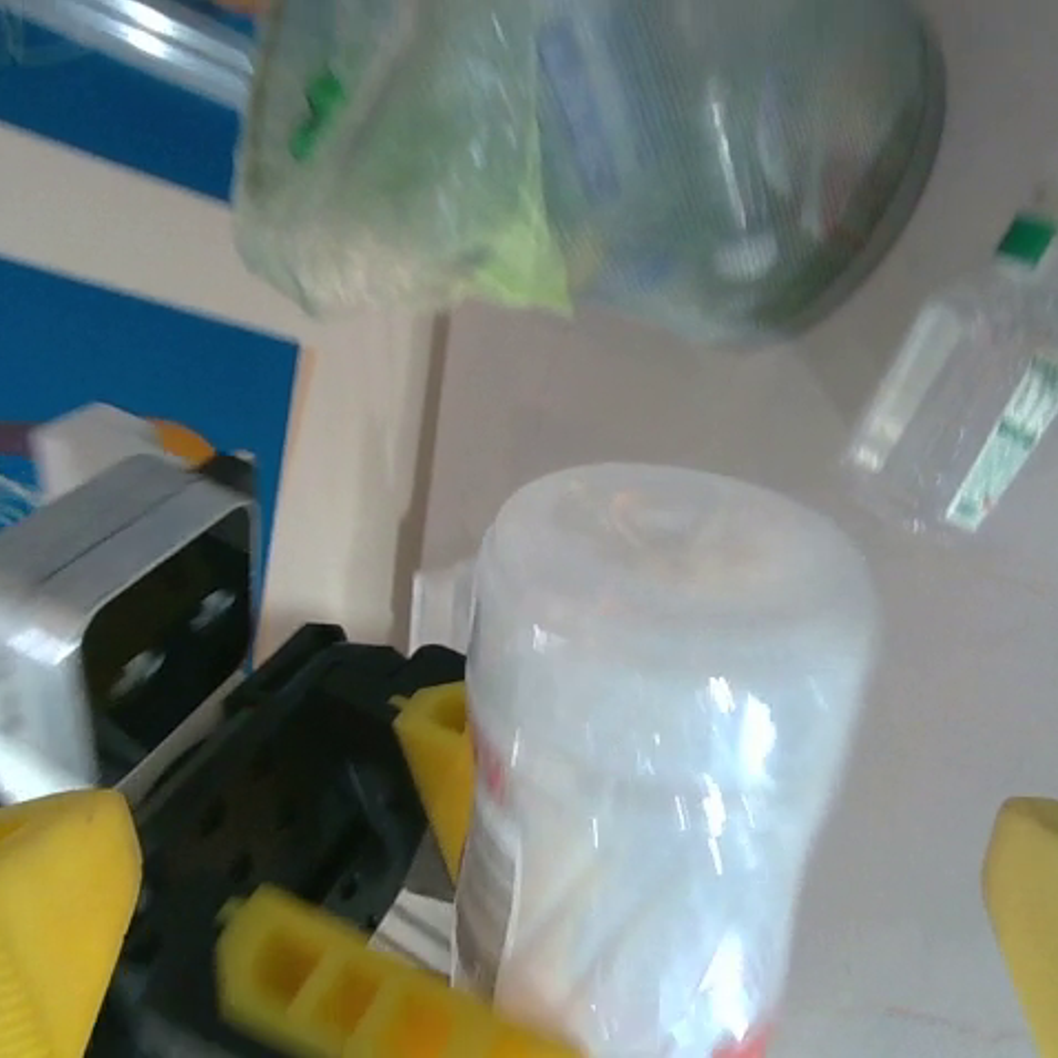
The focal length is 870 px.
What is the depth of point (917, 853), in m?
0.38
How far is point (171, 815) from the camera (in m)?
0.16
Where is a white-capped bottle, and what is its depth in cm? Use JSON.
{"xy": [988, 366], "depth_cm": 34.7}
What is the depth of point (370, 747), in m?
0.19
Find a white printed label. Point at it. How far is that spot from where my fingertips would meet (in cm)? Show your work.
Where the fingertips would meet: at (561, 837), depth: about 9.4 cm
White printed label: at (1043, 392), depth: about 34.7 cm
Ahead = object depth - fingertip depth = 34.7 - 9.4 = 25.3 cm
Right of the fingertips: about 19.8 cm
Down from the fingertips: about -8.8 cm
Distance = sqrt(ahead^2 + right^2 + down^2) = sqrt(25.3^2 + 19.8^2 + (-8.8)^2) = 33.3 cm
